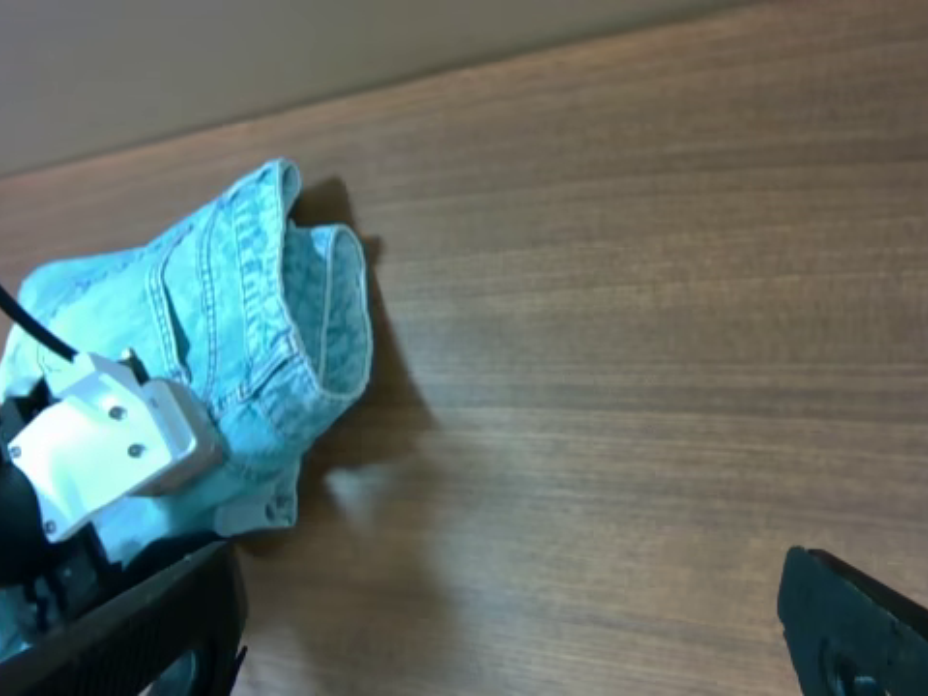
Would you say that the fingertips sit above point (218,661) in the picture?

yes

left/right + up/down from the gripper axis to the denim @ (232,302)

left by 16.0 centimetres and down by 4.8 centimetres

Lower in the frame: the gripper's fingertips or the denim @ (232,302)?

the gripper's fingertips

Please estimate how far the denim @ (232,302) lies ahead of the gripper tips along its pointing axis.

about 24.4 centimetres

